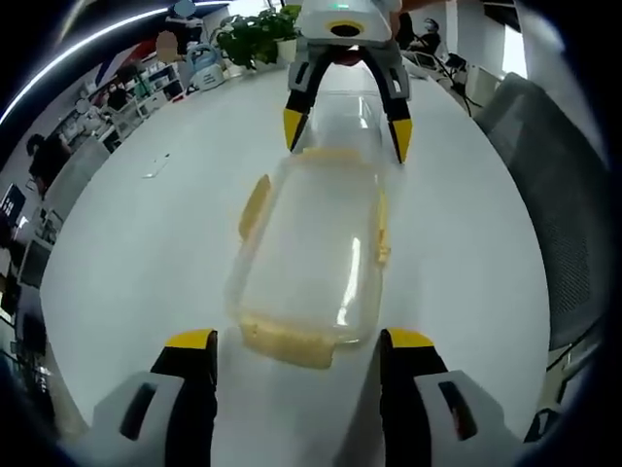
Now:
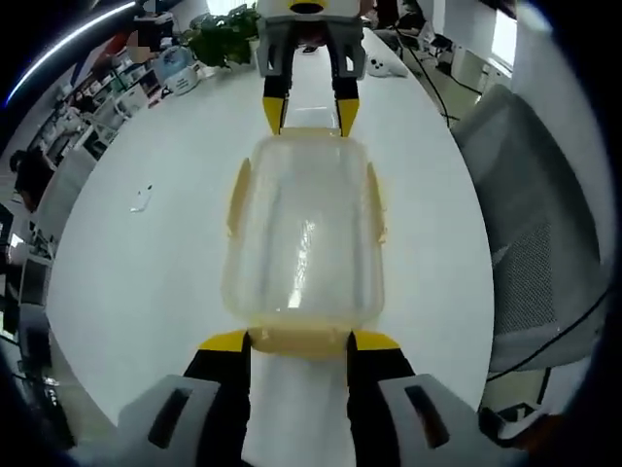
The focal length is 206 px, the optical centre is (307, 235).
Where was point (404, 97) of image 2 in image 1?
[427, 92]
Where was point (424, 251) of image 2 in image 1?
[474, 207]
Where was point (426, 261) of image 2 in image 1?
[478, 216]
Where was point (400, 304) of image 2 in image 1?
[462, 259]
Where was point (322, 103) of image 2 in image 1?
[350, 90]
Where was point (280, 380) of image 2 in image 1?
[306, 369]
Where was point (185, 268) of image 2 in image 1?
[192, 220]
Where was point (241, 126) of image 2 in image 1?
[270, 104]
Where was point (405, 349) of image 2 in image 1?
[475, 317]
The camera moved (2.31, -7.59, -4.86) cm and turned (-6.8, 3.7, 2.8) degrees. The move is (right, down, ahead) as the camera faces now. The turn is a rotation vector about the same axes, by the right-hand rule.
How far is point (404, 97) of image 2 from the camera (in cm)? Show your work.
In image 1: (427, 92)
Lens distortion: too large to triangulate
Depth ≈ 36.2 cm
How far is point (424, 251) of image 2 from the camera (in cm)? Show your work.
In image 1: (474, 207)
Lens distortion: too large to triangulate
Depth ≈ 21.5 cm
